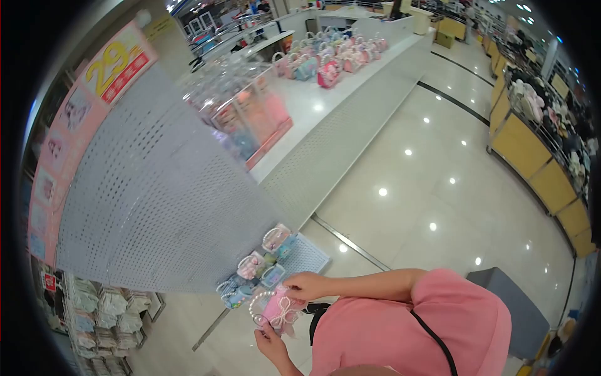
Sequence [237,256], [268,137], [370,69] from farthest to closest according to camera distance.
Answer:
[370,69] > [237,256] > [268,137]

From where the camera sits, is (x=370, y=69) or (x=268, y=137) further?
(x=370, y=69)

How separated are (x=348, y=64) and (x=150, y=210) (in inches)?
47.82

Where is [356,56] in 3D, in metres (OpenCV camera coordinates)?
(0.274, -0.882, 0.903)

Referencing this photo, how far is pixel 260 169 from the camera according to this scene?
776 millimetres

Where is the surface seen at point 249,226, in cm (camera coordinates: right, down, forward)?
(-28.0, 11.4, 83.0)

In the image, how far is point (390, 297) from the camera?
1.228 ft

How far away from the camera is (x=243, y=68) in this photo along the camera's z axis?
21.75 inches

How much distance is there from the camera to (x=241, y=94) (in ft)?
1.725

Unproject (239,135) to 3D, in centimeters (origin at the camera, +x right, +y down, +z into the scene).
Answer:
(-25.8, -23.5, 62.7)

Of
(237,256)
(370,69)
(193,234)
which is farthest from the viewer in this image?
(370,69)

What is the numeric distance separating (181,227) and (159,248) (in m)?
0.104

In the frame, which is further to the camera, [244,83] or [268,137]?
[268,137]

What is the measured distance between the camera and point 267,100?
0.675 m

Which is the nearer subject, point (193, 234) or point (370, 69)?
point (193, 234)

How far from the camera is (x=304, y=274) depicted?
445 millimetres

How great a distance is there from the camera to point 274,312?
452 millimetres

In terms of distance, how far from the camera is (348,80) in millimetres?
946

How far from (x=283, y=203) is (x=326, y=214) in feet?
2.525

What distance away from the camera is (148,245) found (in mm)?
393

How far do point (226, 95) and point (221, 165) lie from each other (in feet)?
0.752

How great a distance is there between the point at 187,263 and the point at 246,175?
1.334ft

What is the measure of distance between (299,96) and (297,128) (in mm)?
271
